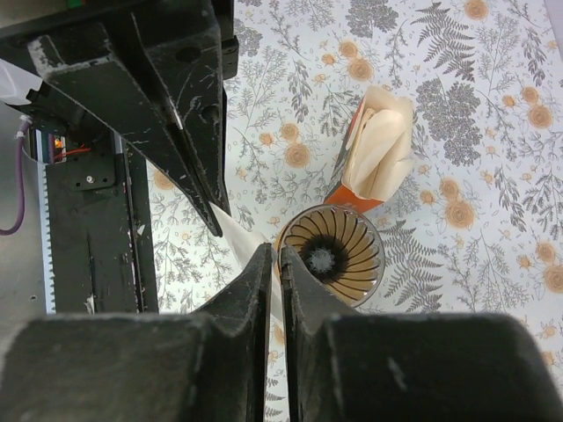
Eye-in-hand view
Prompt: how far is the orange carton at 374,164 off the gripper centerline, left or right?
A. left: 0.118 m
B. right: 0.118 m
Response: B

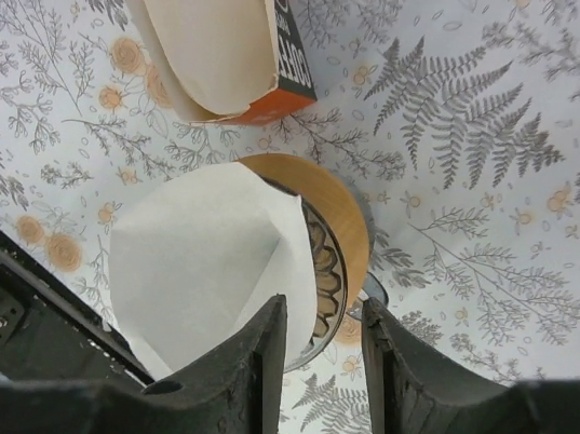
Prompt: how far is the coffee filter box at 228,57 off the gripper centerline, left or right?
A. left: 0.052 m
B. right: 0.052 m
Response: A

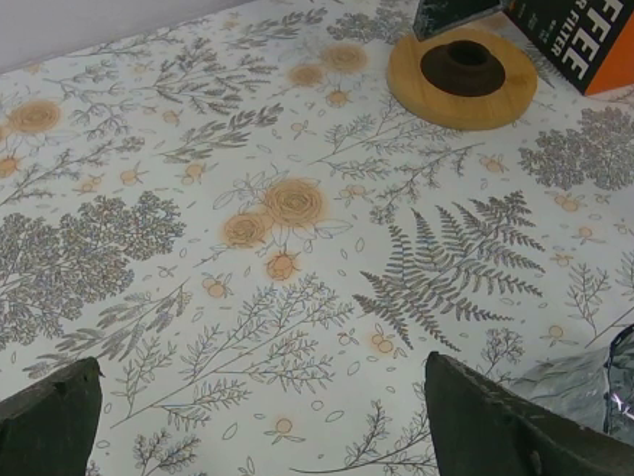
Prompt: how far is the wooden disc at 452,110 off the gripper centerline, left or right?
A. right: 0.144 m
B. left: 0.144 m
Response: A

